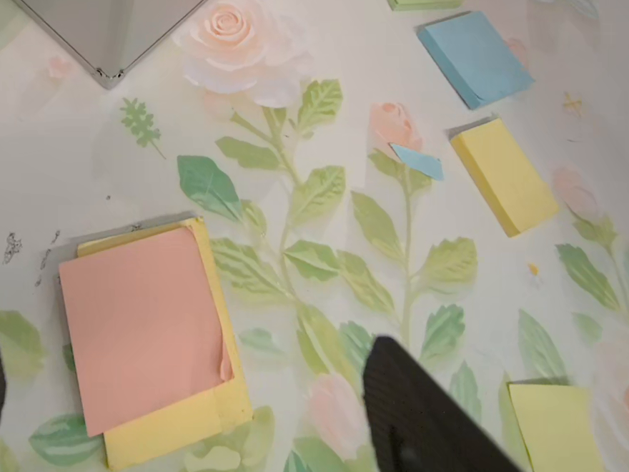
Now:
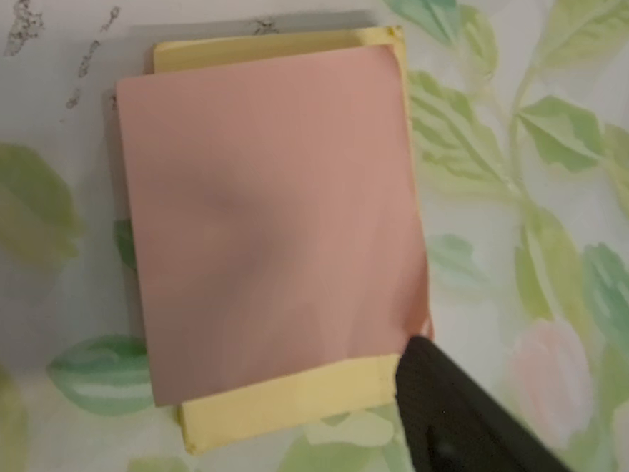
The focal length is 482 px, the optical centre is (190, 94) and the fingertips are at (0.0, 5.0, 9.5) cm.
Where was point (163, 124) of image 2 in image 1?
[83, 284]
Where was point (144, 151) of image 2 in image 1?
[74, 300]
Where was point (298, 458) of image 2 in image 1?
out of view
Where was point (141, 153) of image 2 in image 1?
[73, 301]
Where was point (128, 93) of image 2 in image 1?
[64, 271]
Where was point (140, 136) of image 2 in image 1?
[72, 292]
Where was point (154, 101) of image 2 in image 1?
[78, 272]
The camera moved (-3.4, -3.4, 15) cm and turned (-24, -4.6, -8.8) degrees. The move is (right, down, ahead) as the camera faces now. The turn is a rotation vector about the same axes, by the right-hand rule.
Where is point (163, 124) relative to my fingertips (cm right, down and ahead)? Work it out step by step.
In image 1: (83, 284)
Lens distortion: small, but non-square pixels can throw off triangulation
Estimated depth ≈ 12.0 cm
Right of the camera = (x − centre x) × depth ÷ focal length = (163 − 190) × 12.0 ÷ 482 = -0.7 cm
Down from the camera = (y − centre y) × depth ÷ focal length = (124 − 94) × 12.0 ÷ 482 = 0.7 cm
Offset = (right, down, depth) − fingertips = (-0.7, 0.7, 12.0) − (0.0, 5.0, 9.5) = (-0.7, -4.3, 2.5) cm
Between the fingers? no
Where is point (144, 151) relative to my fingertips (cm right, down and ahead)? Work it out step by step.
In image 1: (74, 300)
Lens distortion: small, but non-square pixels can throw off triangulation
Estimated depth ≈ 11.8 cm
Right of the camera = (x − centre x) × depth ÷ focal length = (144 − 190) × 11.8 ÷ 482 = -1.1 cm
Down from the camera = (y − centre y) × depth ÷ focal length = (151 − 94) × 11.8 ÷ 482 = 1.4 cm
Offset = (right, down, depth) − fingertips = (-1.1, 1.4, 11.8) − (0.0, 5.0, 9.5) = (-1.1, -3.6, 2.3) cm
Between the fingers? no
